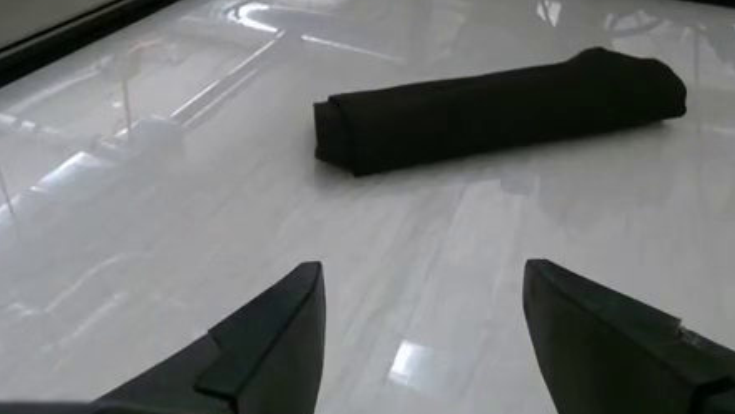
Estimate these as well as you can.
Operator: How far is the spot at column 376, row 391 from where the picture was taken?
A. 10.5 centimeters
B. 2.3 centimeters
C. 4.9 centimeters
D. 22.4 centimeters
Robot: D
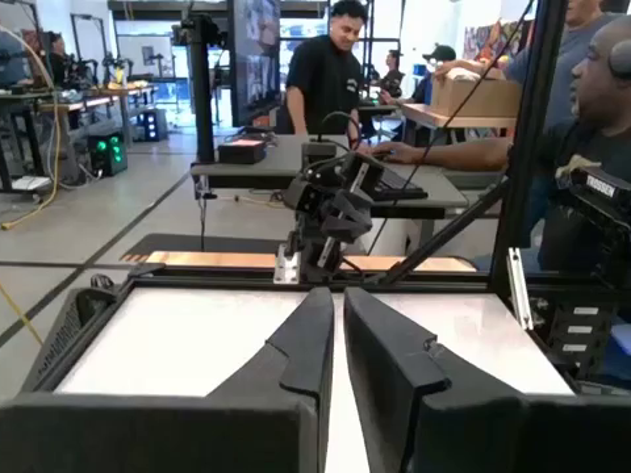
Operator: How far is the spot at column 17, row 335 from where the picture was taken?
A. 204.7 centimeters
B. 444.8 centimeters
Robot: A
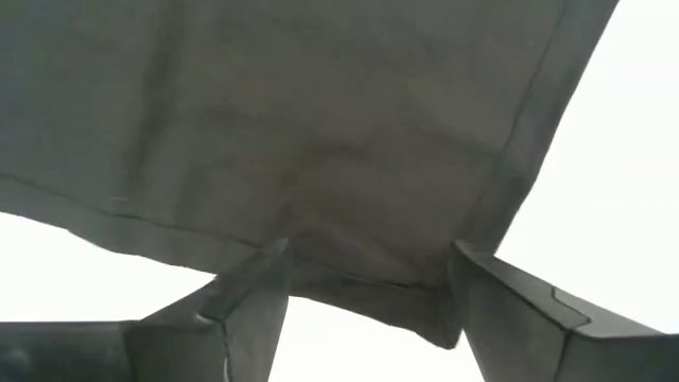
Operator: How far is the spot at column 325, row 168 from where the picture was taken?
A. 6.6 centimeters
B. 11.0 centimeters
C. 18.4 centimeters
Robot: B
